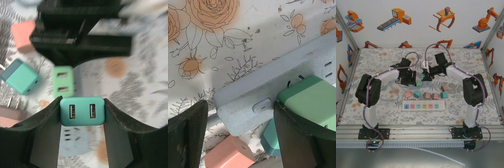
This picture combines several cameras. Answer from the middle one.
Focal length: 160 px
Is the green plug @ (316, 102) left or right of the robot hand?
Right

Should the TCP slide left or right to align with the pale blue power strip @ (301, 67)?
Right

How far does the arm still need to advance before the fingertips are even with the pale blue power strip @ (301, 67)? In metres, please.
0.019 metres

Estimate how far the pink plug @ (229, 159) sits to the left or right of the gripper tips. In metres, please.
Left by 0.010 metres

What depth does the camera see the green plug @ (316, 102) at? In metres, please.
0.122 metres

